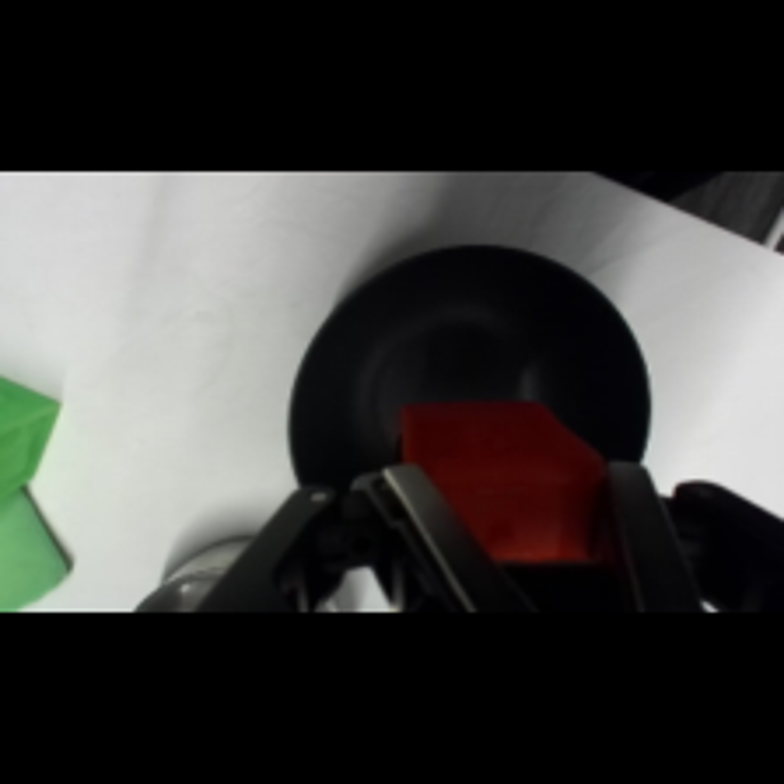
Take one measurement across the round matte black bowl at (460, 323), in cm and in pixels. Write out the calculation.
Physical size ≈ 15.7 cm
Opposite edges: (298, 378), (636, 346)
Size in the image = √((636 - 298)² + (378 - 346)²) = 340 px
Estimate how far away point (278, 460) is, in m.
0.265
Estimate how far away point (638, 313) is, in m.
0.255
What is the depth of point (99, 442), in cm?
25.6
